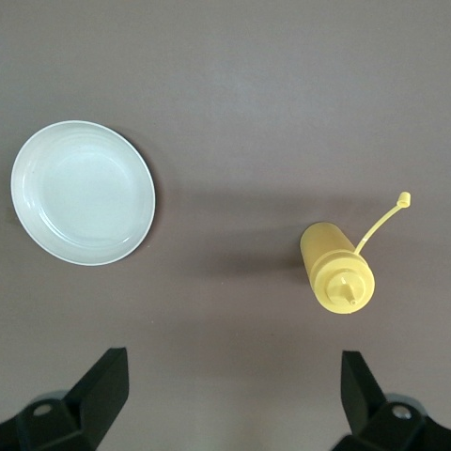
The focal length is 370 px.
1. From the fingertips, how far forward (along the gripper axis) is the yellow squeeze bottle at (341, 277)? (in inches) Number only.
7.6
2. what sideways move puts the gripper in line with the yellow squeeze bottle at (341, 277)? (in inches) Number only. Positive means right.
+3.6
